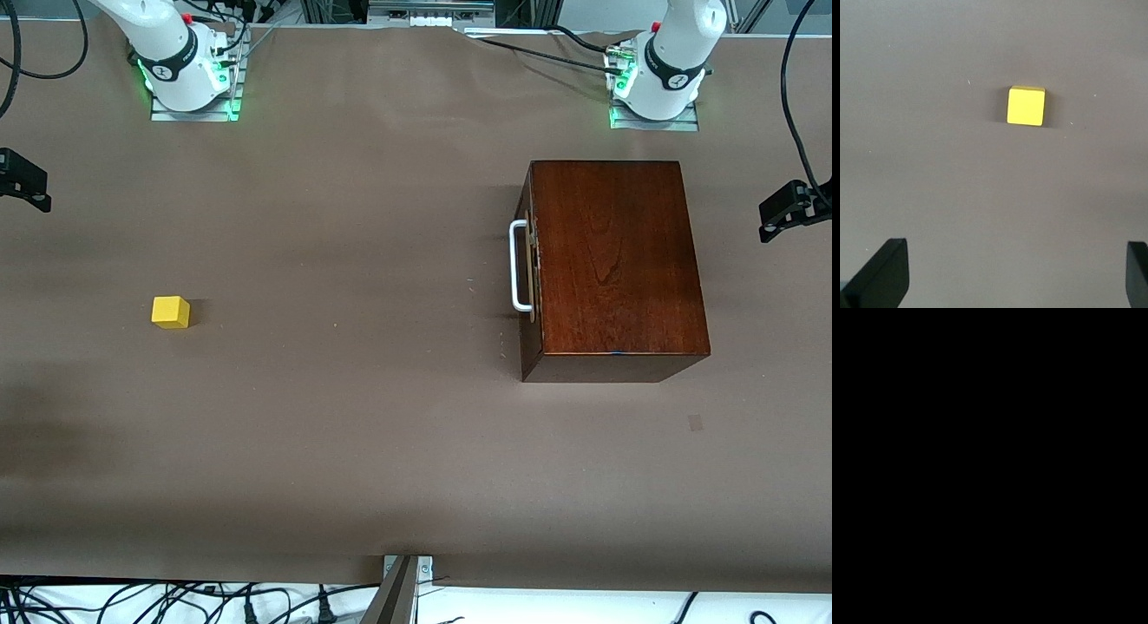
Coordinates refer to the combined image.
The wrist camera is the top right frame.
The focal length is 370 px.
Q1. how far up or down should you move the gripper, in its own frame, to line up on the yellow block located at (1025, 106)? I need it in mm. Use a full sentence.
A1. In the eye-in-hand camera, the up/down gap between the gripper's aim and the yellow block located at (1025, 106) is 30 mm up.

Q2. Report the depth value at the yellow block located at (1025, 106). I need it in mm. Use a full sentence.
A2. The distance from the camera to the yellow block located at (1025, 106) is 527 mm.

